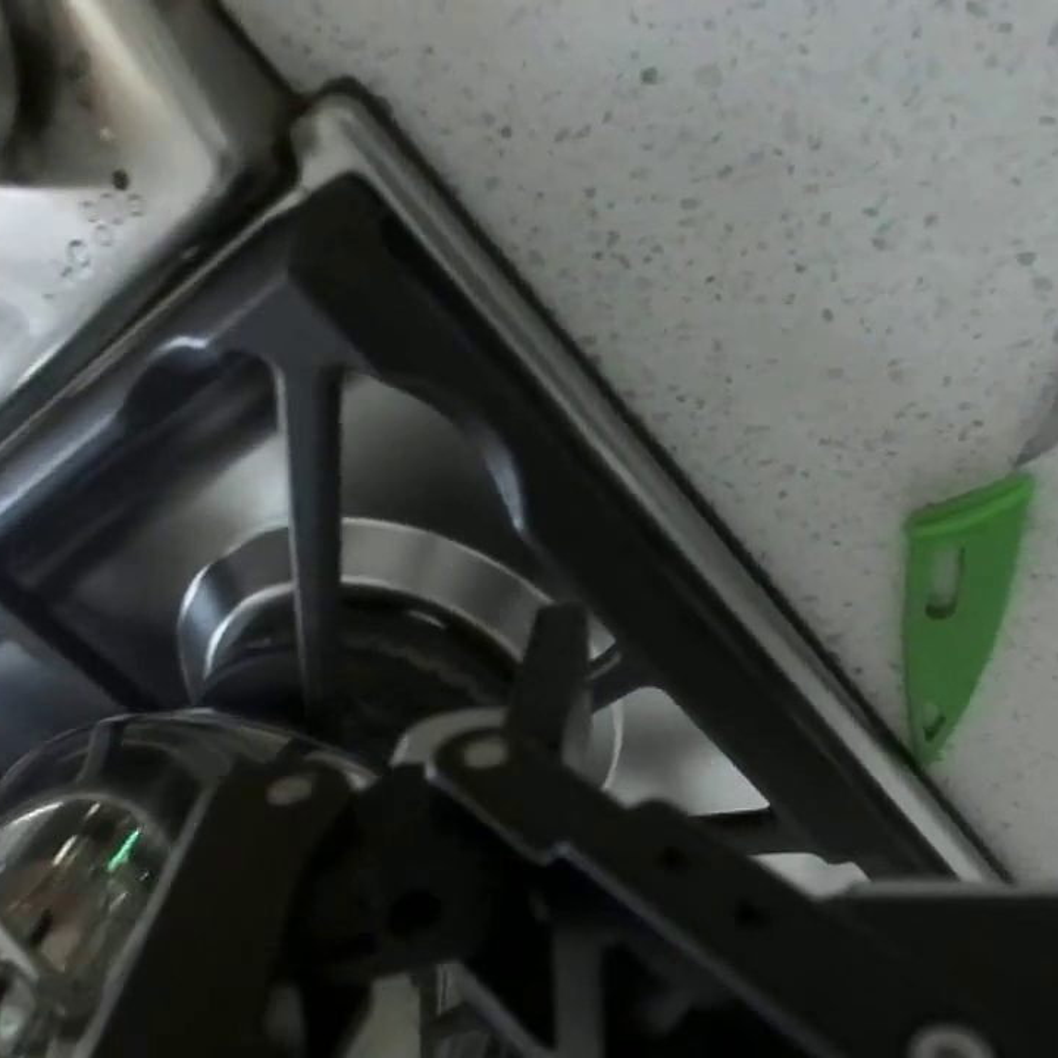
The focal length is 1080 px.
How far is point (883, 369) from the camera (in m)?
0.25
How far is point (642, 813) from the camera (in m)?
0.10
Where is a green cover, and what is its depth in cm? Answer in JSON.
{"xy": [967, 531], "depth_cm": 26.9}
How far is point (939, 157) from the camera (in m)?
0.23
